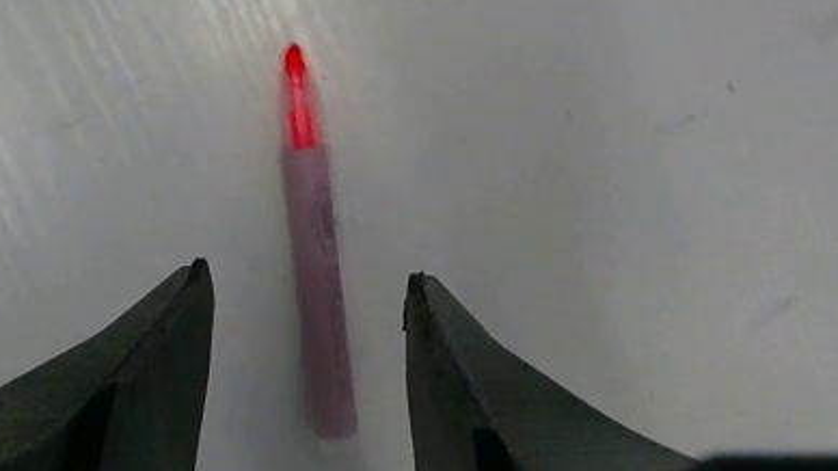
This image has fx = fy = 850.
The purple pen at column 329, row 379: how far in front of the fingers, along the direction the hand points? Say it as you would aloud. One inch.
